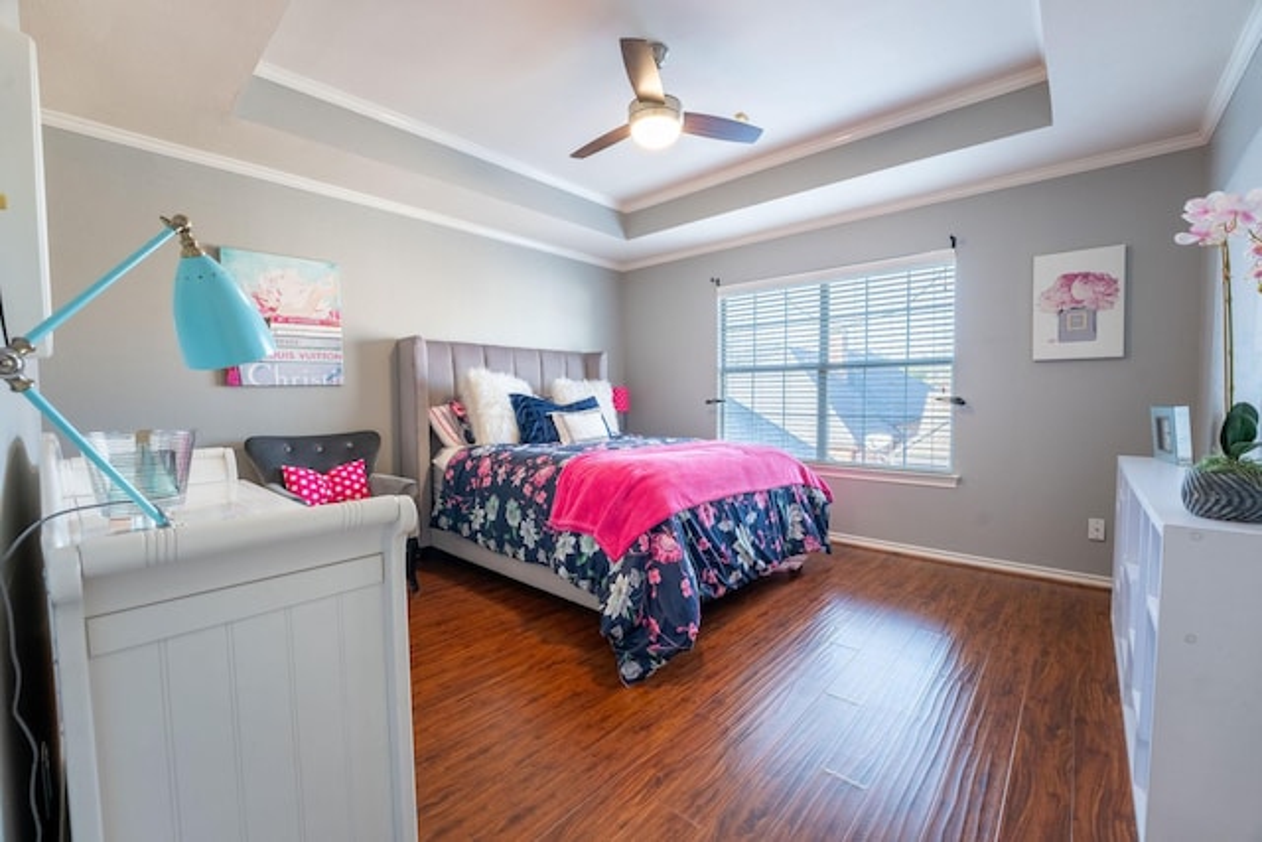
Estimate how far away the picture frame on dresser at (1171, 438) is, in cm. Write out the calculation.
Opposite edges: (1171, 405), (1175, 464)
Real size ≈ 23.6 cm
Apparent size = √((1175 - 1171)² + (464 - 405)²) = 59 px
Focal length ≈ 530 px
Distance = focal length × real size / apparent size = 530 × 23.6 / 59 = 212.0 cm
